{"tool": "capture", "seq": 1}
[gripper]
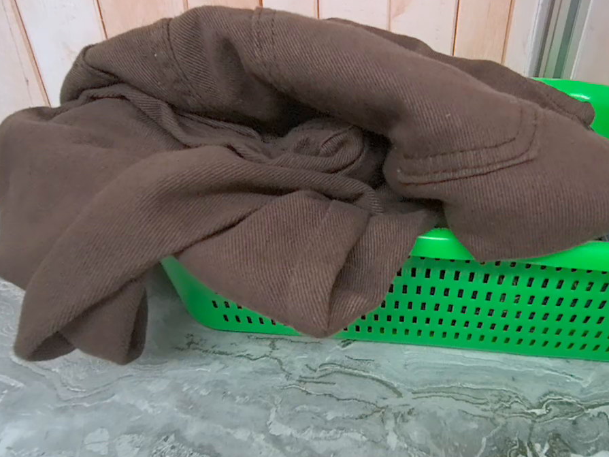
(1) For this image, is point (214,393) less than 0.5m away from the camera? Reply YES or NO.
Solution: YES
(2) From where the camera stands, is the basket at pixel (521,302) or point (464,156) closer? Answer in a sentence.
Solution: Out of the basket at pixel (521,302) and point (464,156), closest to the camera is point (464,156).
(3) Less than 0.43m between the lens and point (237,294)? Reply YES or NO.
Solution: YES
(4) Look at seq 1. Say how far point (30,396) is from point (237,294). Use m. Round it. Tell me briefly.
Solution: Straight-line distance, point (30,396) to point (237,294): 0.16m.
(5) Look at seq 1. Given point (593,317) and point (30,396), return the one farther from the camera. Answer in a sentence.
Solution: Of the pair point (593,317) and point (30,396), the one farther out is point (30,396).
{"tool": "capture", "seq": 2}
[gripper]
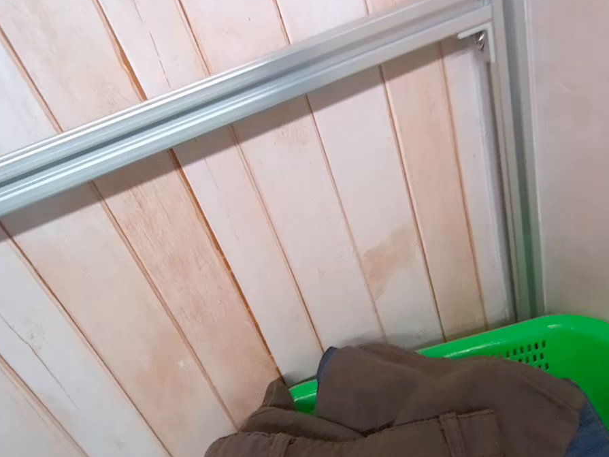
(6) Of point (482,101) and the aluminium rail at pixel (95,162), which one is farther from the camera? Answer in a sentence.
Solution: Between the aluminium rail at pixel (95,162) and point (482,101), the more distant from the lens is point (482,101).
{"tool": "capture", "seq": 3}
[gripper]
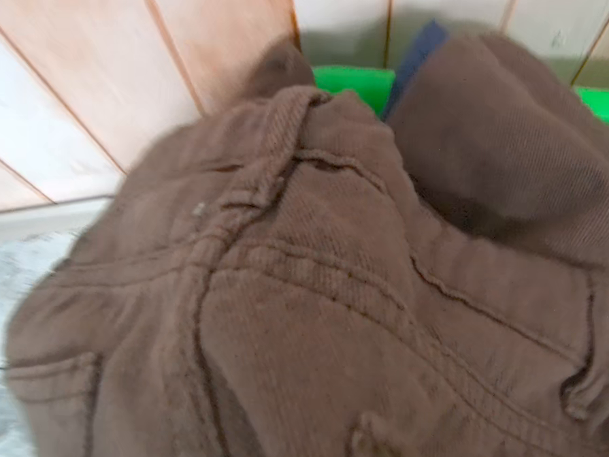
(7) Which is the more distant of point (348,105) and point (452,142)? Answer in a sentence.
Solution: Checking point (348,105) against point (452,142), the farther from the camera turns out to be point (452,142).
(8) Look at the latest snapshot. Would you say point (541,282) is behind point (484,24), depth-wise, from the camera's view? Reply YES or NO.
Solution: NO
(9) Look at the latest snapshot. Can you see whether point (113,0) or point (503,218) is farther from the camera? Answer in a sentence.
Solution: Of point (113,0) and point (503,218), the one with the larger depth is point (113,0).
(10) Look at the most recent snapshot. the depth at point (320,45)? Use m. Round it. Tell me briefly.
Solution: From the lens, point (320,45) is about 0.26m away.
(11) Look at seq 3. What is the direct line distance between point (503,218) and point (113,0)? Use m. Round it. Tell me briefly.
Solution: Straight-line distance, point (503,218) to point (113,0): 0.20m.
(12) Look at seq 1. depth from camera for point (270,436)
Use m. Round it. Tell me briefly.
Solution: The scene depth at point (270,436) is 0.24m.
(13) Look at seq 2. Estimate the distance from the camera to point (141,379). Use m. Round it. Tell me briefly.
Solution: Measured from the camera, point (141,379) is 0.46m away.
